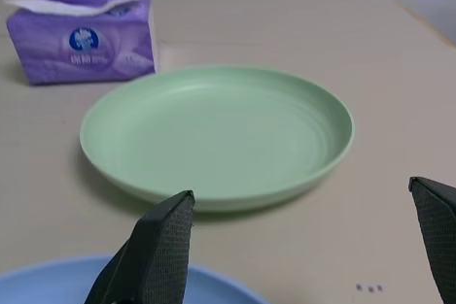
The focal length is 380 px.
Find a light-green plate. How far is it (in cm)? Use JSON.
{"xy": [246, 137], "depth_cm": 31.2}
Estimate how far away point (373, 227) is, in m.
0.25
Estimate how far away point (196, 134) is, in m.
0.31
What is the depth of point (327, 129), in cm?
32.6
